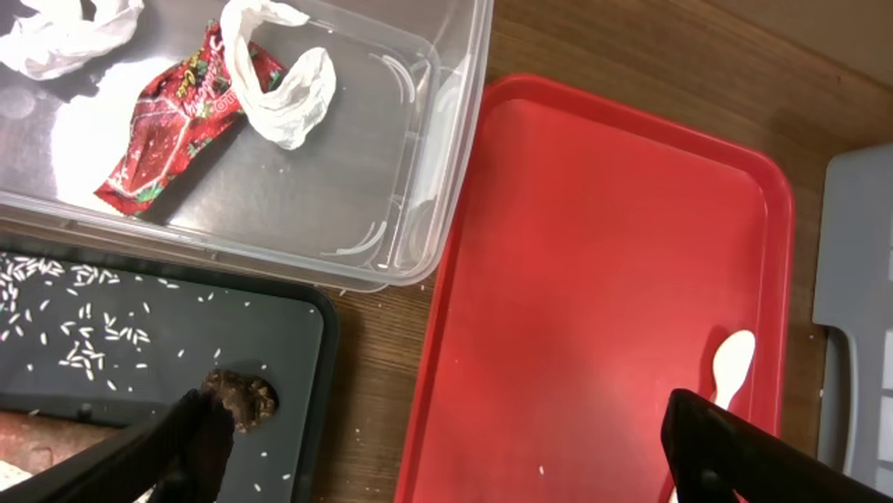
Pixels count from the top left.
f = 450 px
- How far should I advance the hand so its fingertips are level with the red wrapper at (187,109), in m? Digits only.
= 0.211
- Quick one: lateral offset from the jaws to the brown food scrap at (246,393), in m? Digits only. Use signs: + is right.
= -0.118
- Operator here: in the gripper camera, should I jog up or down to aim at the red wrapper at (187,109)?
= up
- Which way is the red wrapper at (187,109) from the fingertips, left or right, and how far, in m? Digits only. Use signs: + is right.
= -0.157
- Determine the axial distance between the fingertips and the brown food scrap at (246,393). I need it in m. Digits only.
= 0.131
